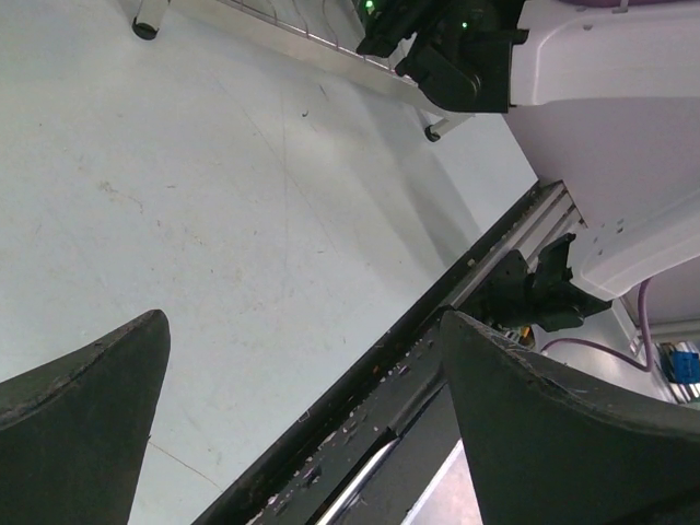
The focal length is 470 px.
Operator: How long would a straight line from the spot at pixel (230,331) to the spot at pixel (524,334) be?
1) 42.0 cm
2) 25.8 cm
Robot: 1
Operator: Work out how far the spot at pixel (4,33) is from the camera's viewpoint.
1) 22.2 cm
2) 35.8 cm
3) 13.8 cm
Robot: 2
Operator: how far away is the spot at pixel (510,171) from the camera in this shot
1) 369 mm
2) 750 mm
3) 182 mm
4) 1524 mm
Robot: 2
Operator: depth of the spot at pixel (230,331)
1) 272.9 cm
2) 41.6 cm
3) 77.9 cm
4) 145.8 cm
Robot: 2
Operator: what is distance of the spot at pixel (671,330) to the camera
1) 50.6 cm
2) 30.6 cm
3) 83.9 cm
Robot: 3
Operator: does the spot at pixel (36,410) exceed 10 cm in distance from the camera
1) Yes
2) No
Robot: 2
